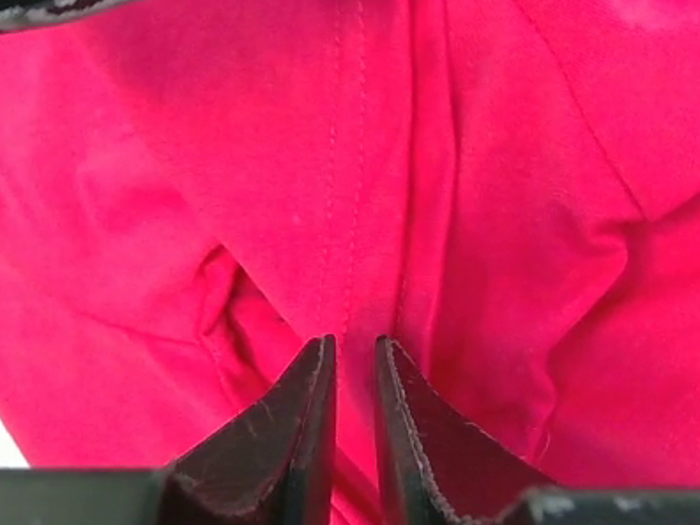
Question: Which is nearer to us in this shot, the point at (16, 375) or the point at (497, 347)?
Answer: point at (497, 347)

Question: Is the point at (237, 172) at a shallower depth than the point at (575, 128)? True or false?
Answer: false

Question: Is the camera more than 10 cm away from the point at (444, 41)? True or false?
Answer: true

